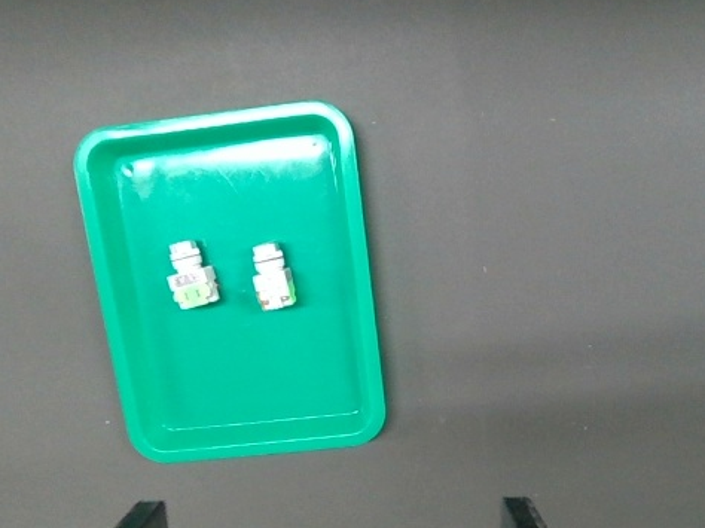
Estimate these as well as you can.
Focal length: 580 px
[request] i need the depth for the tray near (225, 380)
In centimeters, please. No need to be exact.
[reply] 60 cm.
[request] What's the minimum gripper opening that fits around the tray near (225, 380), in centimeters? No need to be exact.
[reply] 26 cm.
